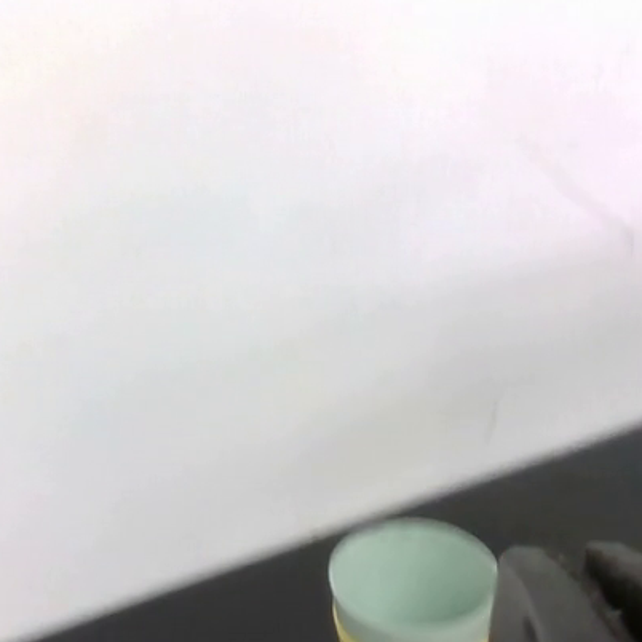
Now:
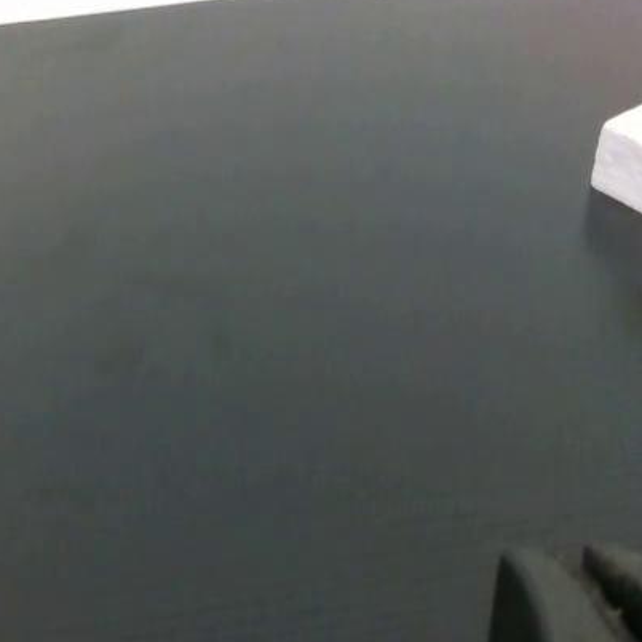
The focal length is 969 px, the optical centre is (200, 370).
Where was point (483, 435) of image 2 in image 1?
out of view
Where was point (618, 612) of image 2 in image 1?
on the gripper
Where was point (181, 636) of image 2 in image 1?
out of view
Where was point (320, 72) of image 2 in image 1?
out of view
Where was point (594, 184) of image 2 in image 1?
out of view
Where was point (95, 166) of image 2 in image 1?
out of view
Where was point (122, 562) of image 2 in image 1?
out of view
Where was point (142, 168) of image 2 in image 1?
out of view
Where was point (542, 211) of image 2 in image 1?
out of view
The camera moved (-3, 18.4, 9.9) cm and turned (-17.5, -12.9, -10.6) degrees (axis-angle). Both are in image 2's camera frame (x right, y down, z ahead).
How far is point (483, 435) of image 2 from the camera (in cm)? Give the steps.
In image 1: out of view, so can't triangulate
Depth ≈ 27.8 cm
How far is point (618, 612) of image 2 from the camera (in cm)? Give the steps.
In image 1: it moves with the camera, so can't triangulate
Depth ≈ 9.5 cm
